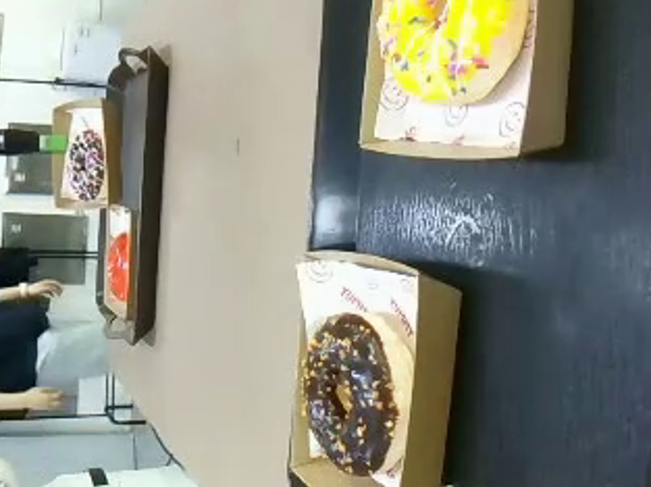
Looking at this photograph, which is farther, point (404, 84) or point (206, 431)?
point (206, 431)

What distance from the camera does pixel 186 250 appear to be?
81.9 cm

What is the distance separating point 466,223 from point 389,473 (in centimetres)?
13.8

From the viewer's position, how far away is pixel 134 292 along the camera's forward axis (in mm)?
921

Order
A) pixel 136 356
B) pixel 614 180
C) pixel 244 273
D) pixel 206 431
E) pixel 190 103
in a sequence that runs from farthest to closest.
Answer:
pixel 136 356 → pixel 190 103 → pixel 206 431 → pixel 244 273 → pixel 614 180

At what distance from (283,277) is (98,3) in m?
4.153

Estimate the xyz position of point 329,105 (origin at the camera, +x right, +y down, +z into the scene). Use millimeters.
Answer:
(4, -88, 477)

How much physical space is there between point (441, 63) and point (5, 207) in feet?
13.611

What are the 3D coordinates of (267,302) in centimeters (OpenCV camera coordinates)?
(-4.8, 4.9, 61.9)

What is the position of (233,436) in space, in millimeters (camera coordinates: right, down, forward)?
(-82, 177, 673)

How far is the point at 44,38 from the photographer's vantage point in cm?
411.9

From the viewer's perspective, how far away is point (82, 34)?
4.202 m

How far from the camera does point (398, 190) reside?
0.437m

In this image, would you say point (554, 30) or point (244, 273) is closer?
point (554, 30)

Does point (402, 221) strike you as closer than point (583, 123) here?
No

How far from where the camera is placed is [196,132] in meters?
0.801

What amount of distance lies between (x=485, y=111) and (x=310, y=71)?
25.0 centimetres

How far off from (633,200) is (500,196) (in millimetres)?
83

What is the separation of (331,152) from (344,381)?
148 millimetres

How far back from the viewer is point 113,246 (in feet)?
3.256

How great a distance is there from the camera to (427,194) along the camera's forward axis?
41.4 cm

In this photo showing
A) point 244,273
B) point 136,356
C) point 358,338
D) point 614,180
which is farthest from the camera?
point 136,356

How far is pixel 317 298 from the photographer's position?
45.4cm
